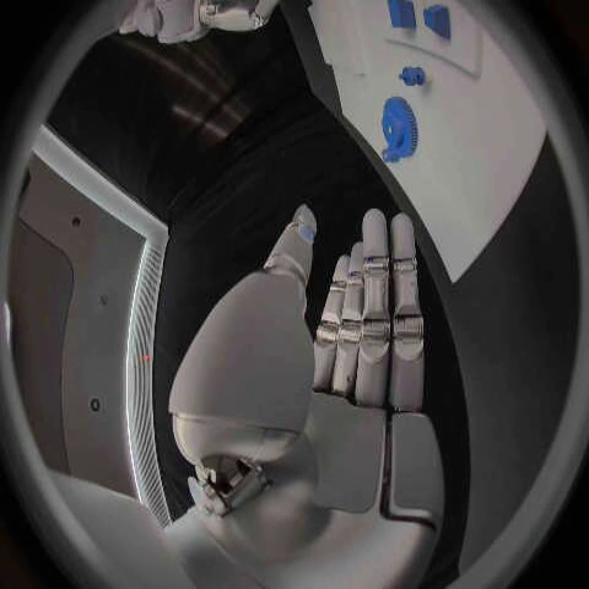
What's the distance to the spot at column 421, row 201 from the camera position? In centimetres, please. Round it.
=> 17 centimetres
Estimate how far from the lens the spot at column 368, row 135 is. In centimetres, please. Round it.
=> 24 centimetres
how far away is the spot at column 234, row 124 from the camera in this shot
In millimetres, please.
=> 1182 millimetres
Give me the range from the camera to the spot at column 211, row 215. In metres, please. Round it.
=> 1.44 metres
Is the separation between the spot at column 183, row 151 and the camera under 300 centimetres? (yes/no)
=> yes
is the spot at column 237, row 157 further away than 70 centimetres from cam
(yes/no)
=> yes
